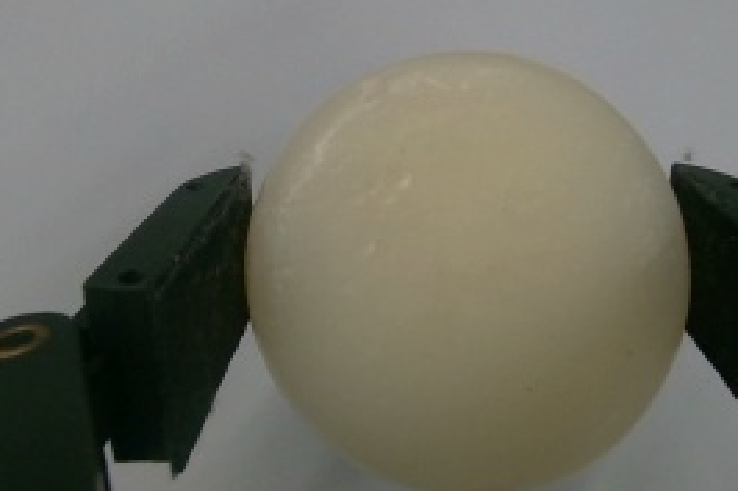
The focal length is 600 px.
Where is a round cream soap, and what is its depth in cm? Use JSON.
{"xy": [467, 273], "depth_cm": 7.8}
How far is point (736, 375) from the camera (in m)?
0.081
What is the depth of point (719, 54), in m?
0.190
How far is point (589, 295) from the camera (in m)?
0.079
